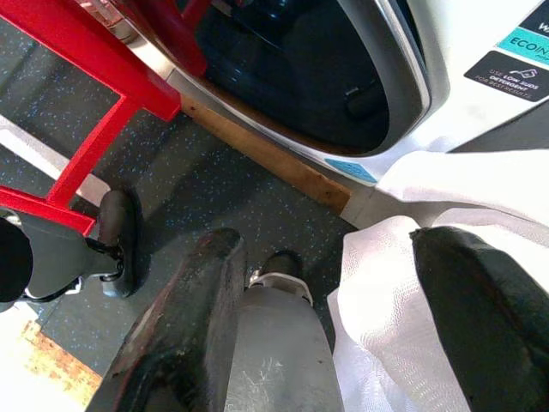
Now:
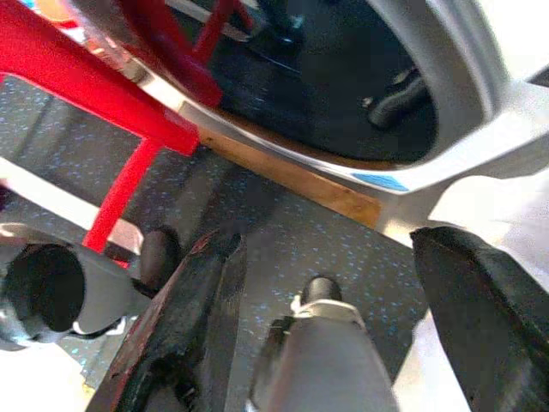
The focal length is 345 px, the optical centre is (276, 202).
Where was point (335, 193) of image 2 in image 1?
[308, 177]
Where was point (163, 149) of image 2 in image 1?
[143, 112]
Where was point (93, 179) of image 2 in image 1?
[69, 133]
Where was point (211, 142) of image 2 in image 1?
[193, 111]
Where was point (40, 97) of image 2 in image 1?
[24, 42]
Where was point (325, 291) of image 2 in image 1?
[284, 269]
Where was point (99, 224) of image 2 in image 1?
[68, 175]
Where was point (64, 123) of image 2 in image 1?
[46, 72]
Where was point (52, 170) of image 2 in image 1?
[29, 118]
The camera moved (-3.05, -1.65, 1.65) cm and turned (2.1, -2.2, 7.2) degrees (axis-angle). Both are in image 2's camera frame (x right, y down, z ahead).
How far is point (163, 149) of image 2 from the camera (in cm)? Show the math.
In image 1: (143, 112)
Lens distortion: small
Without the rotation = (143, 112) rotated by (-2.1, 2.2, -7.2) degrees = (150, 143)
Shift in x = 150 - 163 = -13 px
Pixels from centre = 150 - 276 = -126 px
Depth = (focal length * move right - pixels from centre * move ahead) / shift = (345 * (-3.05) - (-126) * 1.65) / (-13) = (-1052.25 - (-207.9)) / (-13) = -844.35 / (-13) = 65.0 cm
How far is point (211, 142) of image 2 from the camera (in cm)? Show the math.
In image 1: (193, 111)
Lens distortion: small
Without the rotation = (193, 111) rotated by (-2.1, 2.2, -7.2) degrees = (198, 135)
Shift in x = 198 - 211 = -13 px
Pixels from centre = 198 - 276 = -78 px
Depth = (focal length * move right - pixels from centre * move ahead) / shift = (345 * (-3.05) - (-78) * 1.65) / (-13) = (-1052.25 - (-128.7)) / (-13) = -923.55 / (-13) = 71.0 cm
